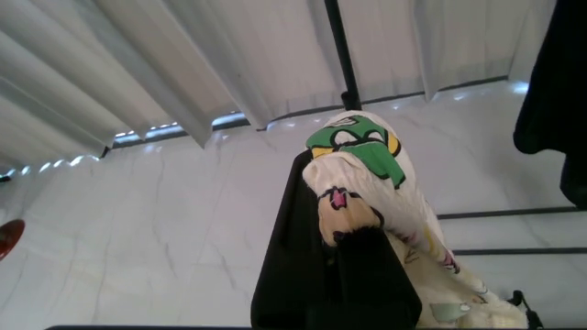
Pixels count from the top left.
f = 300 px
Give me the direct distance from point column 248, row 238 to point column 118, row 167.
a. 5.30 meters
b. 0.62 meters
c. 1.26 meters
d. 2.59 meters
c. 1.26 meters
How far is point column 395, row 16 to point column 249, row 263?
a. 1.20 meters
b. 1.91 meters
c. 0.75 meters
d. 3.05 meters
a. 1.20 meters
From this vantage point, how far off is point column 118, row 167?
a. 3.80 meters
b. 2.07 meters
b. 2.07 meters
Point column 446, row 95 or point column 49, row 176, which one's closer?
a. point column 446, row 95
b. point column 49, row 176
a. point column 446, row 95
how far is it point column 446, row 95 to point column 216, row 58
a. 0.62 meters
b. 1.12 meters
b. 1.12 meters
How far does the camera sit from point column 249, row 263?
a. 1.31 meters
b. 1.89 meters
a. 1.31 meters
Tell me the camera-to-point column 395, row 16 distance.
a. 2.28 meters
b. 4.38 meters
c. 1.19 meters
c. 1.19 meters
